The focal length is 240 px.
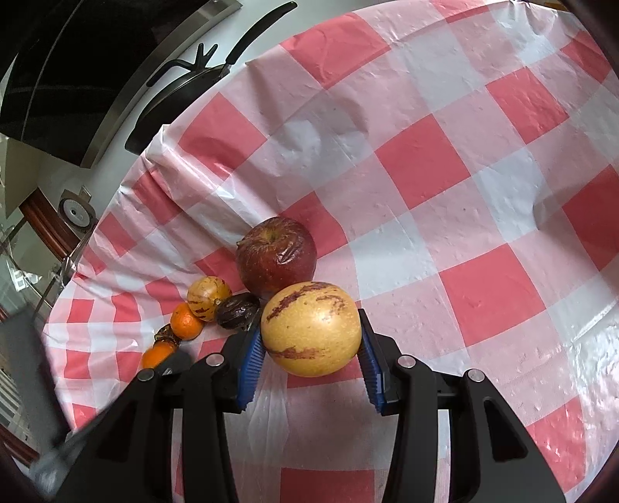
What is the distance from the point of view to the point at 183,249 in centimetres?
23.8

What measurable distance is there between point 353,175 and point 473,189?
0.303 feet

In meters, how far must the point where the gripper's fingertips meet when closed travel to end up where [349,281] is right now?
0.06

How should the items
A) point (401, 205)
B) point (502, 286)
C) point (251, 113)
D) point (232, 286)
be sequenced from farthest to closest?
point (232, 286), point (401, 205), point (251, 113), point (502, 286)

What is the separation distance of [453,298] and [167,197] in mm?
244

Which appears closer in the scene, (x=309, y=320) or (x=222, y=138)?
(x=309, y=320)

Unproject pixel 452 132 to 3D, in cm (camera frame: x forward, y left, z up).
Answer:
(13.5, -10.4, 9.2)

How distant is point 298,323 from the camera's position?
0.09m

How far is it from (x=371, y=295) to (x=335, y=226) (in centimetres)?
6.8

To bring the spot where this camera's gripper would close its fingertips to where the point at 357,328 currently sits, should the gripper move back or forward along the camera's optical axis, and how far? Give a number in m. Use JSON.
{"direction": "back", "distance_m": 0.035}

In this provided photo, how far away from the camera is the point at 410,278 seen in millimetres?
153

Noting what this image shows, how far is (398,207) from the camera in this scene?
0.568 ft

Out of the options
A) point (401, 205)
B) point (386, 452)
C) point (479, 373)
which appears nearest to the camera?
point (479, 373)

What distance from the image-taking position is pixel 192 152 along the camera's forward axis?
16.3cm

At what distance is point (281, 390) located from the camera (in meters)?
0.14

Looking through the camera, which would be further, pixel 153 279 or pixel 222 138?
pixel 153 279

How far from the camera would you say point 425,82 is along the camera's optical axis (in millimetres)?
119

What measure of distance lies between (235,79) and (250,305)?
0.590 ft

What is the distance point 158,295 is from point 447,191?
361mm

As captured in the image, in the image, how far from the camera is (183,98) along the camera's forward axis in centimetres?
33.3

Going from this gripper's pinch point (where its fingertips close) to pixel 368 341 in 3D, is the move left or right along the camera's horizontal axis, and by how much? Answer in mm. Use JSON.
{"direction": "right", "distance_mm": 22}

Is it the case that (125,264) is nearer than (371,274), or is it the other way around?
(371,274)

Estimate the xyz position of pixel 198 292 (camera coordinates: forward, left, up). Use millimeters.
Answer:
(213, 110, -34)

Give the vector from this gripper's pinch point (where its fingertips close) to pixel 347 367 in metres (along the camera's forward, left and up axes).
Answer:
(0.004, -0.021, -0.031)

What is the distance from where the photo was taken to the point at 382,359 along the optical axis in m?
0.08

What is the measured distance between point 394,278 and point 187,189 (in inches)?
7.07

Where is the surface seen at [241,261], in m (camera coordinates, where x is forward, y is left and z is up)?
(0.177, 0.053, -0.004)
